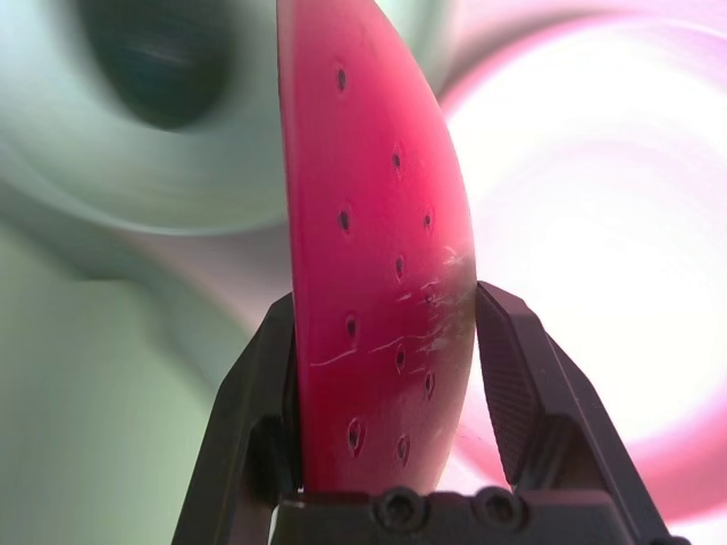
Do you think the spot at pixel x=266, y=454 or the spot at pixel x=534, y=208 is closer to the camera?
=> The spot at pixel x=266, y=454
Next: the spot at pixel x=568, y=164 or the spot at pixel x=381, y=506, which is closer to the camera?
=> The spot at pixel x=381, y=506
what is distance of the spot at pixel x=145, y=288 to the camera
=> Approximately 7.4 inches
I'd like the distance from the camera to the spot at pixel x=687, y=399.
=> Approximately 7.5 inches
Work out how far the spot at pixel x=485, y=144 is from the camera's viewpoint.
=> Approximately 7.2 inches
